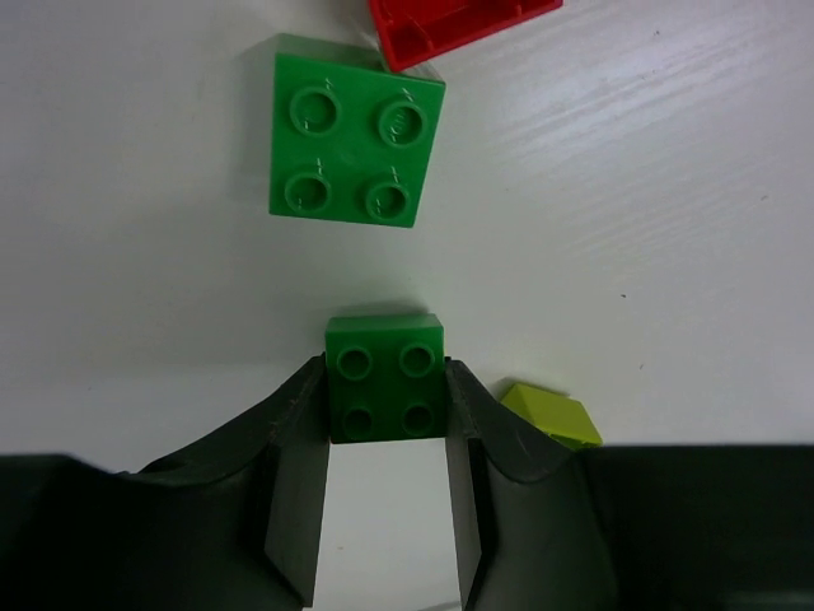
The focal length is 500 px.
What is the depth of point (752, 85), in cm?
12.4
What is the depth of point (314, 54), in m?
0.103
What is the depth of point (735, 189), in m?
0.143
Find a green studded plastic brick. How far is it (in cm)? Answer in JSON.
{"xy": [354, 121], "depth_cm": 9.5}
